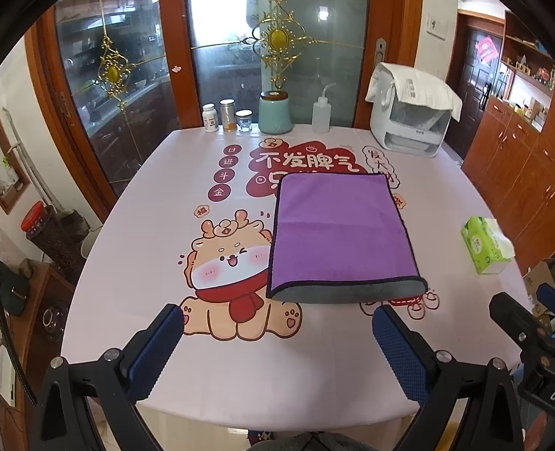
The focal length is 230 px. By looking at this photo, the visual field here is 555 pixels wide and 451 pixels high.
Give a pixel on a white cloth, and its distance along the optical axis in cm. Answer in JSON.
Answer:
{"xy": [423, 89], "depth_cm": 49.8}

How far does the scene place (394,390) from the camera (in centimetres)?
25.1

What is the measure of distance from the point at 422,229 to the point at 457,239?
0.379ft

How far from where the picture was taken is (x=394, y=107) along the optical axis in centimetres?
57.2

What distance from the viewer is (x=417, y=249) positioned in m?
0.426

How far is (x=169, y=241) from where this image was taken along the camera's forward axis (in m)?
0.442

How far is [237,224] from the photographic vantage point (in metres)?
0.471

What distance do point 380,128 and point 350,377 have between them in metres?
0.713

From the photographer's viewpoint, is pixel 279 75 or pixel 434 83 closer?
pixel 434 83

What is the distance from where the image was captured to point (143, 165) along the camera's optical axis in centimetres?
64.9

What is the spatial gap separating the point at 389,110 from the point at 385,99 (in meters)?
0.038

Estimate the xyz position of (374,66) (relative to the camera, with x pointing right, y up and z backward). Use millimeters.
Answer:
(342, 575, -620)

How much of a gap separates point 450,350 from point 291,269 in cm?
34.5

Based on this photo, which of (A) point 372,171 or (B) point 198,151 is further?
(B) point 198,151

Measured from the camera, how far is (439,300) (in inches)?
13.66

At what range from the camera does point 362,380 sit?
0.883ft

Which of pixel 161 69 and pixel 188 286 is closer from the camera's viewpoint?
pixel 188 286

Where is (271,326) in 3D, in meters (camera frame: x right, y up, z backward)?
(-0.009, -0.157, -0.331)
